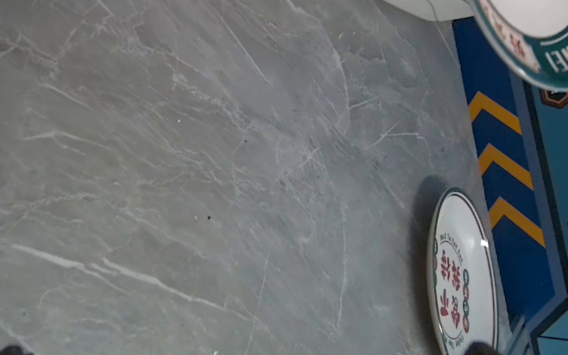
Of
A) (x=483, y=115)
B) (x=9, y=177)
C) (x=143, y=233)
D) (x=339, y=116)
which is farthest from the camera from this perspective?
(x=483, y=115)

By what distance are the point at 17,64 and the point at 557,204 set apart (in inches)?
30.14

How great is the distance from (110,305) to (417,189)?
1.244ft

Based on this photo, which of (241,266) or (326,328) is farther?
(326,328)

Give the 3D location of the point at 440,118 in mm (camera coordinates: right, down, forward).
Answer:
(200, -76, 593)

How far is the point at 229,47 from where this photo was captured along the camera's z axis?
0.944ft

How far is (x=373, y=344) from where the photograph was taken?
0.39 metres

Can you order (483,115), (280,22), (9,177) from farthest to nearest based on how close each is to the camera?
(483,115) → (280,22) → (9,177)

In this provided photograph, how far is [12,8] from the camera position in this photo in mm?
179

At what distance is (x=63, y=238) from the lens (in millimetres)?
193

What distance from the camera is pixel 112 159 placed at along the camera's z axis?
0.21 metres

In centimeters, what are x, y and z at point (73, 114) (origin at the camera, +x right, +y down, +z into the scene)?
(-10.0, -2.8, 19.9)

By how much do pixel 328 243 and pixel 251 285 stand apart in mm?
90

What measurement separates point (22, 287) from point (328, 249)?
0.744ft

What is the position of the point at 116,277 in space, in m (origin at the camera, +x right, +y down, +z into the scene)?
(-0.080, 0.044, 0.213)

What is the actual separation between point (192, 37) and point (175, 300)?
142mm

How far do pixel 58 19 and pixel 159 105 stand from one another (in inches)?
2.58

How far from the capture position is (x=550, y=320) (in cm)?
76.0

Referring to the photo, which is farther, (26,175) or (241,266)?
(241,266)

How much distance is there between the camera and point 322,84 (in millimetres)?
374

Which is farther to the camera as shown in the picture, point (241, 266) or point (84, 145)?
point (241, 266)

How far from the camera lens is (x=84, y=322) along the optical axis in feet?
0.65

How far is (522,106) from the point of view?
733 mm
